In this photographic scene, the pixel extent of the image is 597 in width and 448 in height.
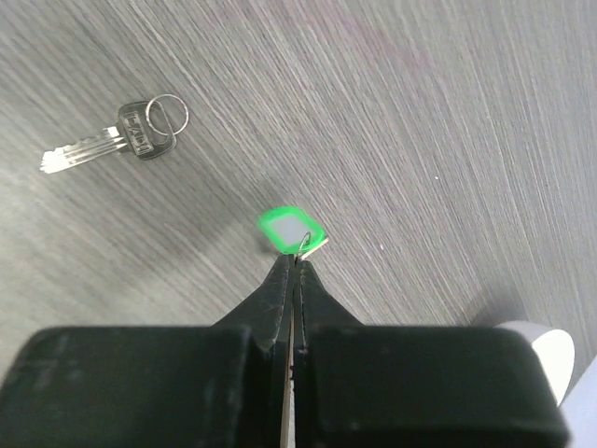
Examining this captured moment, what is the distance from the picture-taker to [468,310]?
31.5cm

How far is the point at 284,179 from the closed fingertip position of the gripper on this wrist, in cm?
6.5

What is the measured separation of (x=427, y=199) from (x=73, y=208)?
0.700ft

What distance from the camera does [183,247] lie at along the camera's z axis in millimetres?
180

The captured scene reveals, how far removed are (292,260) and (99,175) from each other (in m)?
0.09

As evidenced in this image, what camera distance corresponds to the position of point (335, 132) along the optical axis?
0.681 feet

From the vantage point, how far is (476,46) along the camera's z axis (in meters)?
0.25

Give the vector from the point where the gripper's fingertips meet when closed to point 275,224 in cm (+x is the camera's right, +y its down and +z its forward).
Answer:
(-0.9, -1.8, 2.9)

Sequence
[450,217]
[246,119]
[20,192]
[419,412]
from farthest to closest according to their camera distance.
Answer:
1. [450,217]
2. [246,119]
3. [20,192]
4. [419,412]

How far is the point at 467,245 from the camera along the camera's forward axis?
292 mm

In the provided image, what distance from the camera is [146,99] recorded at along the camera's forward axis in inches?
6.19

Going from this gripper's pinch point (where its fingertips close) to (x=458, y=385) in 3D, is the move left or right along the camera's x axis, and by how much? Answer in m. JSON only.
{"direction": "right", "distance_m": 0.016}

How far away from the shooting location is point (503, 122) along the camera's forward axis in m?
0.28

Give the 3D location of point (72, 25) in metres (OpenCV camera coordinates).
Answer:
(-0.088, -0.076, 0.139)

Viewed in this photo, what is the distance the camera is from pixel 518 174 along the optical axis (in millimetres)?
304

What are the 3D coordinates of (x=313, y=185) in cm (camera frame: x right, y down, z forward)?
(0.8, -2.2, 20.9)

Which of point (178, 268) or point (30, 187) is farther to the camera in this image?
point (178, 268)

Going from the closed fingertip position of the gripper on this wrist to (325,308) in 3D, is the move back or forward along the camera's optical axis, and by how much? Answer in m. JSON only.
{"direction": "back", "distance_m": 0.057}

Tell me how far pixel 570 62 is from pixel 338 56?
237 millimetres

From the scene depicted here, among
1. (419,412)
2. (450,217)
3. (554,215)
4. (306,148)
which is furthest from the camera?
(554,215)

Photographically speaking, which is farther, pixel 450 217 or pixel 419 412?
pixel 450 217

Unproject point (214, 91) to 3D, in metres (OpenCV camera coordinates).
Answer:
(-0.040, -0.062, 0.170)

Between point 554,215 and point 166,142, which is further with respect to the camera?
point 554,215

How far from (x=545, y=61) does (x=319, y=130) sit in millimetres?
218

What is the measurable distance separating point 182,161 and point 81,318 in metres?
0.09

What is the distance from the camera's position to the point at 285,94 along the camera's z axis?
0.19 metres

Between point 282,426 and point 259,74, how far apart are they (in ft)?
0.51
